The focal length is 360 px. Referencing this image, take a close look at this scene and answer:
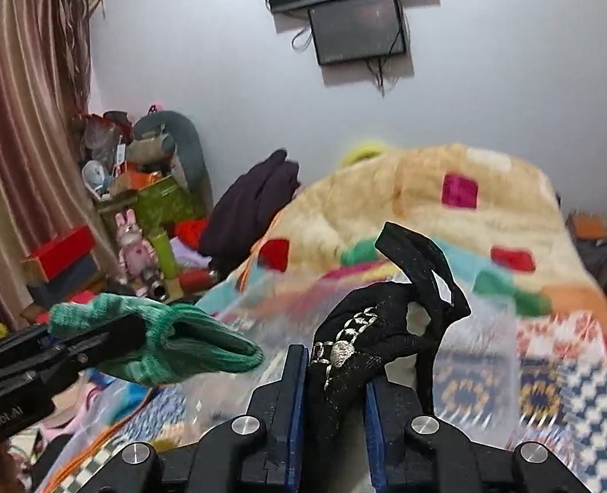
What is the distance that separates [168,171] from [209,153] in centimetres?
25.4

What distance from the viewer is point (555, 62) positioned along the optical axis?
44.54 inches

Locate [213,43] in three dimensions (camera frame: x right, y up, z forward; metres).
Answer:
(-0.487, 1.079, 1.631)

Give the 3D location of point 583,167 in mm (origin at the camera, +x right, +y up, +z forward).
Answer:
(1310, 409, 1283)

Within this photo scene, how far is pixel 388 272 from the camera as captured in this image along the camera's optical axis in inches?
19.62

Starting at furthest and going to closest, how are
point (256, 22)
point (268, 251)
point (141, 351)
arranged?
1. point (256, 22)
2. point (268, 251)
3. point (141, 351)

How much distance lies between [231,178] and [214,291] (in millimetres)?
1274

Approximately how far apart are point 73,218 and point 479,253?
1944 mm

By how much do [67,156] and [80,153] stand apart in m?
0.242

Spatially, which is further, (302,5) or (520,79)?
(302,5)

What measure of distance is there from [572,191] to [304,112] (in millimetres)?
1375

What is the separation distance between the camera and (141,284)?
3.746 feet

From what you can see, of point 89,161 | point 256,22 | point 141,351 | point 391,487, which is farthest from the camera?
point 89,161

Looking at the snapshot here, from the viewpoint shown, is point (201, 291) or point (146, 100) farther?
point (146, 100)

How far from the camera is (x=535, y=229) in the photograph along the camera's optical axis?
2.180 feet

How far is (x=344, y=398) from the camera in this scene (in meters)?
0.094

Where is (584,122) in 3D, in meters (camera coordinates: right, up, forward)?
(1.267, 0.605, 1.192)

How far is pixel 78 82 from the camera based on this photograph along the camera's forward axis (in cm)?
180.4

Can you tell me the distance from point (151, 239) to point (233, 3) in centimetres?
126.5

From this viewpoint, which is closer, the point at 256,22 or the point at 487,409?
the point at 487,409

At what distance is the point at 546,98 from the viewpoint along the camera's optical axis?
122.7cm

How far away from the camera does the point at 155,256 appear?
1212 mm

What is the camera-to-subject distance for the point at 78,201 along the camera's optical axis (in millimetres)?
1697
